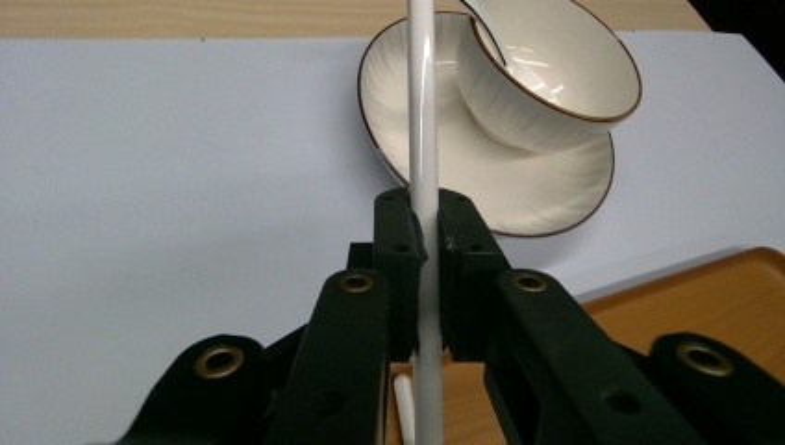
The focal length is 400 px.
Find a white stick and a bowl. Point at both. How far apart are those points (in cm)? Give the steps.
White stick: pixel (423, 165), depth ≈ 10.4 cm
Bowl: pixel (547, 69), depth ≈ 27.8 cm
Offset across the image ≈ 13.5 cm
Depth offset = 27.8 − 10.4 = 17.4 cm
Straight-line distance = √(offset across the image² + depth offset²) = √(13.5² + 17.4²) = 22.0 cm
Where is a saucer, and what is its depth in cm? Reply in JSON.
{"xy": [535, 191], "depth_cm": 27.0}
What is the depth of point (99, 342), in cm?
17.3
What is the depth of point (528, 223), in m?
0.248
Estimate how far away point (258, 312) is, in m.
0.196
